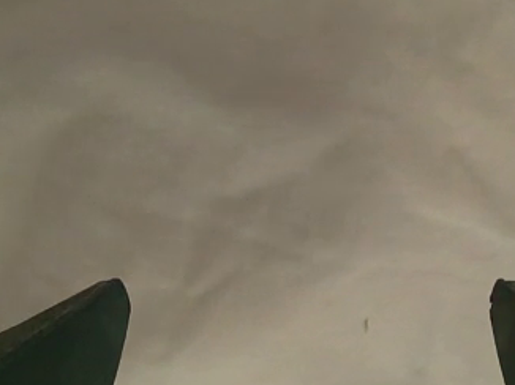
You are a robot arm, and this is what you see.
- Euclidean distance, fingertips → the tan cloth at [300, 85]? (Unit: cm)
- 9.4 cm.
